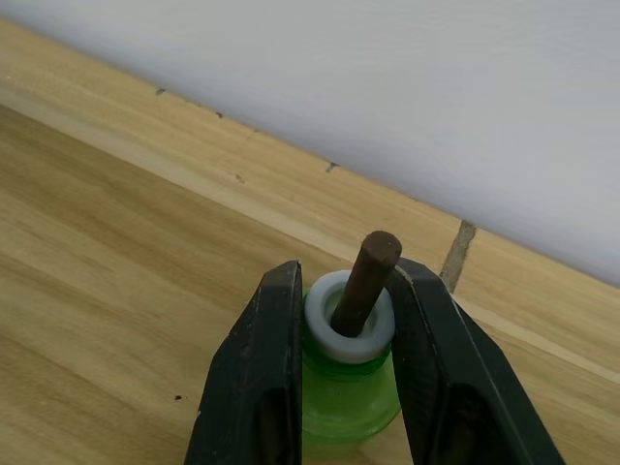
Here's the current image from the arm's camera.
more distant of the green liquid bottle near x=348, y=399 / the surface at x=210, y=394:
The green liquid bottle near x=348, y=399
the surface at x=380, y=234 z distance from camera:
7 cm
distance from camera to the surface at x=348, y=432:
9 cm
depth reading for the surface at x=583, y=234:
19 cm
the surface at x=210, y=143 distance to camera:
19 cm
